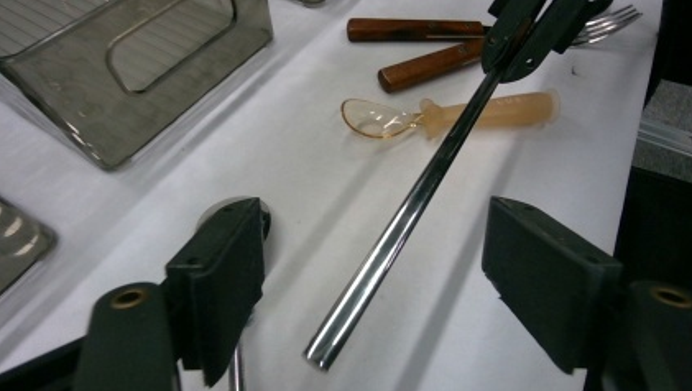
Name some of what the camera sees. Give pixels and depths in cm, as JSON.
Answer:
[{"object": "amber plastic spoon", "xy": [442, 115], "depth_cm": 20.9}, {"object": "chopstick", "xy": [393, 237], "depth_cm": 9.9}]

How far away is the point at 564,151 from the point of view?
207 millimetres

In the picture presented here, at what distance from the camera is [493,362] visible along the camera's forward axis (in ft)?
0.489

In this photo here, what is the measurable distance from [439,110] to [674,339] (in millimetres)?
175

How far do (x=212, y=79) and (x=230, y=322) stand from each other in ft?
0.631

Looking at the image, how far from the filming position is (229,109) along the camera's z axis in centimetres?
22.6

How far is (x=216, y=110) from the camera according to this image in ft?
0.739

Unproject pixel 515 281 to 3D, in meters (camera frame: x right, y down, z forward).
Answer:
(0.040, 0.020, 0.084)

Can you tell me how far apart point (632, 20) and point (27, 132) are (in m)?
0.431

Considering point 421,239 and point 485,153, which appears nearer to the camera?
point 421,239

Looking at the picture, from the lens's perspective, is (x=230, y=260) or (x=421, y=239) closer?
(x=230, y=260)

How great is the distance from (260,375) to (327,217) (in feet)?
0.257

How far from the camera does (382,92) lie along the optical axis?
0.234m

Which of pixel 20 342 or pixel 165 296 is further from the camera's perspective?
pixel 20 342

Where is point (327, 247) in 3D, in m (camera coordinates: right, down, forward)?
(-0.009, 0.026, 0.177)

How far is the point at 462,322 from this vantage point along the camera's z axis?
158 mm

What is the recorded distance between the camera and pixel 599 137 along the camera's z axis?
0.701 feet

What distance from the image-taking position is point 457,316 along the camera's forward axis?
6.26 inches
